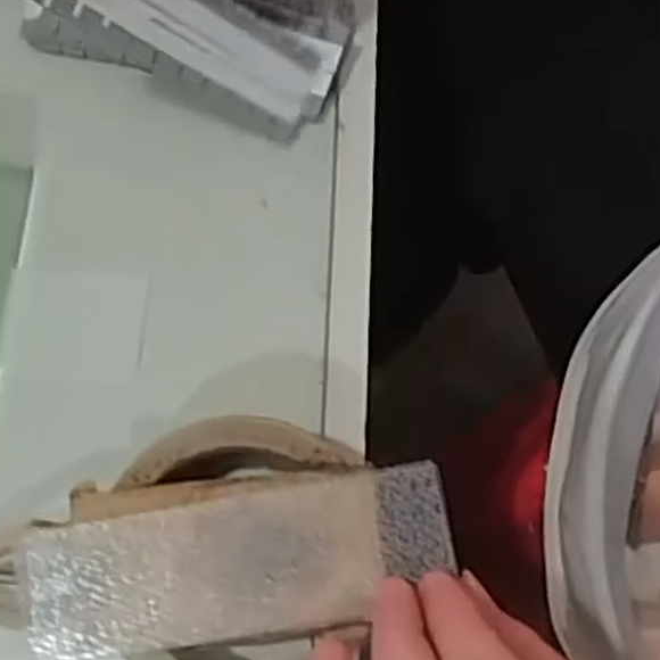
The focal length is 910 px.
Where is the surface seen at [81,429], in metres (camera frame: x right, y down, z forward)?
(-0.095, 0.038, 0.345)

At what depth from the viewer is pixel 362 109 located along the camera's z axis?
1.290 feet

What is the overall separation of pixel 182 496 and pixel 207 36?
0.178m

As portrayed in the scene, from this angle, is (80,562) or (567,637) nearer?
(80,562)

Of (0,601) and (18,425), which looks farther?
(18,425)

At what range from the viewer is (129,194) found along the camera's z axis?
379 millimetres

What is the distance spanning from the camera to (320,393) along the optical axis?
0.351 metres

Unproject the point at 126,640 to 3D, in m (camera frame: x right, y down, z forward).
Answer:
(-0.064, 0.097, 0.277)

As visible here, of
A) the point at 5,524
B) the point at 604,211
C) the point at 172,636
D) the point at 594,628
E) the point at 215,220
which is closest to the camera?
the point at 172,636

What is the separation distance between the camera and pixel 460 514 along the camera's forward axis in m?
0.613

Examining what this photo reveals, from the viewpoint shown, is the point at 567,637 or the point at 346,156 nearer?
the point at 346,156

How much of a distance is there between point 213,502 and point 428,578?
0.073 metres

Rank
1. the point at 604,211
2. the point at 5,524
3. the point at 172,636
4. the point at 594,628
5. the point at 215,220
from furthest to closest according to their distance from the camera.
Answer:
1. the point at 604,211
2. the point at 594,628
3. the point at 215,220
4. the point at 5,524
5. the point at 172,636

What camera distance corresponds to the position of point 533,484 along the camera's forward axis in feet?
1.998

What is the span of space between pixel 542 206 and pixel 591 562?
249mm

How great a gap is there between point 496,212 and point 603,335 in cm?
13.7

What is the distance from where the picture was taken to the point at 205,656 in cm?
27.9

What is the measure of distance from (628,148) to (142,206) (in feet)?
1.078

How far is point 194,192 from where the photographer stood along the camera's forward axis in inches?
14.93

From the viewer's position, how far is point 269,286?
1.195 ft

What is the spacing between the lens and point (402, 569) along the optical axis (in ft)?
0.929

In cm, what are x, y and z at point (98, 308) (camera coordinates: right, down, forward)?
(-9.1, -0.8, 35.6)

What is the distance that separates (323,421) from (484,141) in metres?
0.298
